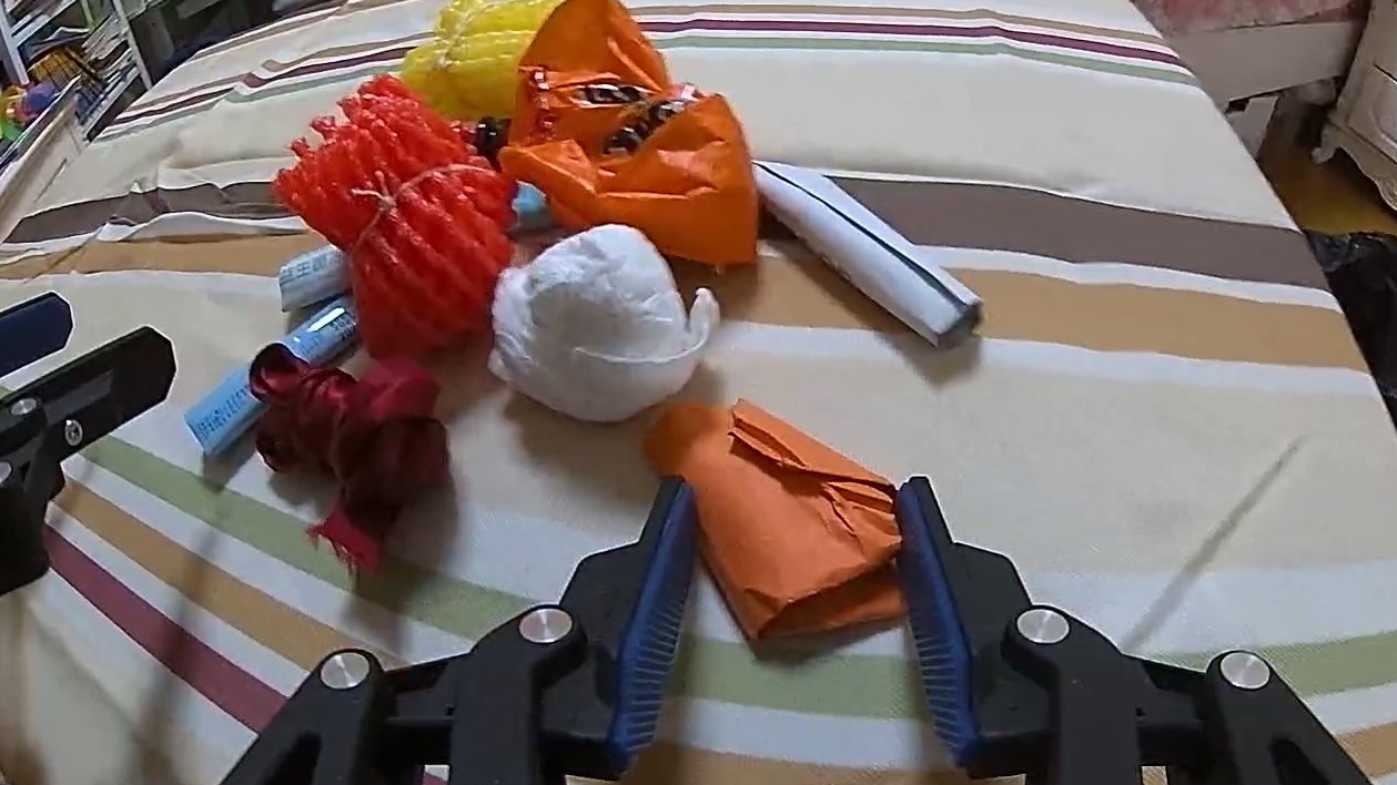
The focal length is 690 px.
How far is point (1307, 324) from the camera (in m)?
0.159
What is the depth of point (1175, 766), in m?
0.062
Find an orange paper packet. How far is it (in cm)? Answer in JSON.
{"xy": [800, 536], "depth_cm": 11.6}
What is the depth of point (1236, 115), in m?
1.119
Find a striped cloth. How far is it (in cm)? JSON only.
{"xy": [1164, 426], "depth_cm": 14.0}
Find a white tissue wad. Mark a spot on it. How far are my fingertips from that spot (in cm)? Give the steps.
Where the fingertips would meet: at (804, 517), depth ≈ 12.9 cm
White tissue wad: at (597, 336), depth ≈ 12.1 cm
Forward = object depth - fingertip depth = 12.1 - 12.9 = -0.8 cm
Right of the fingertips ≈ -3.8 cm
Down from the fingertips ≈ -3.5 cm
Straight-line distance = √(forward² + right² + down²) = √((-0.8)² + (-3.8)² + (-3.5)²) = 5.2 cm
